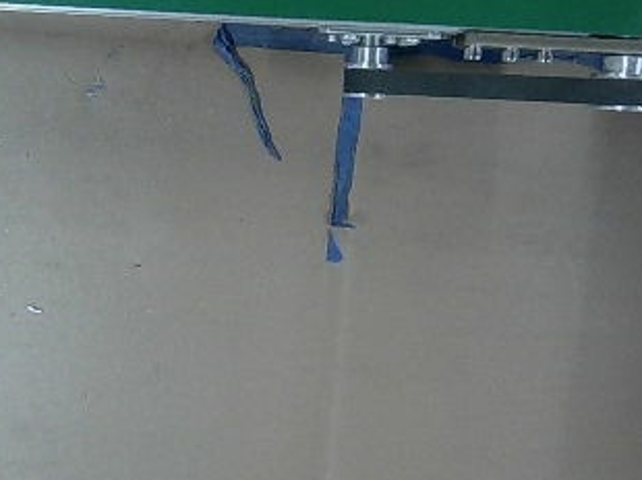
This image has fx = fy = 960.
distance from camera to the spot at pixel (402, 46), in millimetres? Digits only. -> 394
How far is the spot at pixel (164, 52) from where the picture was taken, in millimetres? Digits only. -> 436
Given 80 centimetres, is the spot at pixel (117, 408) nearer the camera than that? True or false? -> True.
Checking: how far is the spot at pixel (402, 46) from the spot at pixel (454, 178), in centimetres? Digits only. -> 8.4
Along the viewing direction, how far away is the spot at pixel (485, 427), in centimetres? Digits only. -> 47.3
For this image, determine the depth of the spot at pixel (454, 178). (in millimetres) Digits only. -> 454
